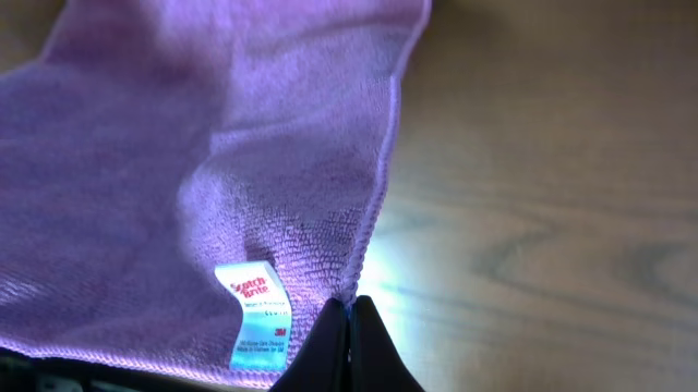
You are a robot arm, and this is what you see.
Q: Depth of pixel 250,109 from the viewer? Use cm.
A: Along the camera's viewing axis, pixel 250,109 is 24.5 centimeters out.
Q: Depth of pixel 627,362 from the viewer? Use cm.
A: Along the camera's viewing axis, pixel 627,362 is 25.1 centimeters out.
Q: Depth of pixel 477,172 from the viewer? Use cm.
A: Along the camera's viewing axis, pixel 477,172 is 25.0 centimeters out.
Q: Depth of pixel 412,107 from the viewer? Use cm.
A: Along the camera's viewing axis, pixel 412,107 is 25.1 centimeters out.
